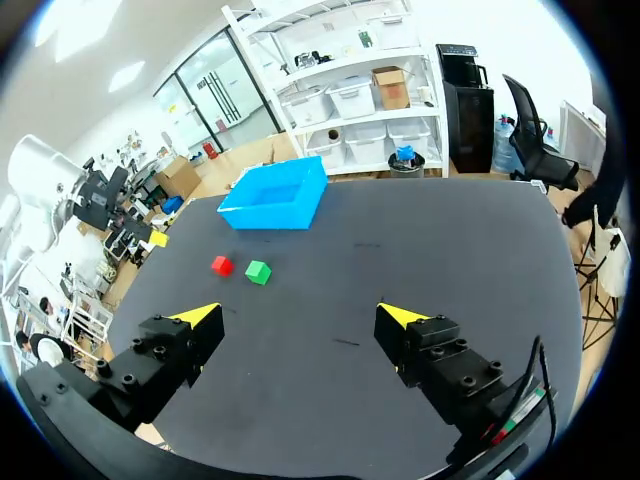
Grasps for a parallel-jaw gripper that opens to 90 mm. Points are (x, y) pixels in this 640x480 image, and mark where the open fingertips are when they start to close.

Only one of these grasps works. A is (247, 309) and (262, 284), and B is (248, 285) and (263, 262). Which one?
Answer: B

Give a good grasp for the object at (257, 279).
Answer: [[248, 286], [273, 263]]

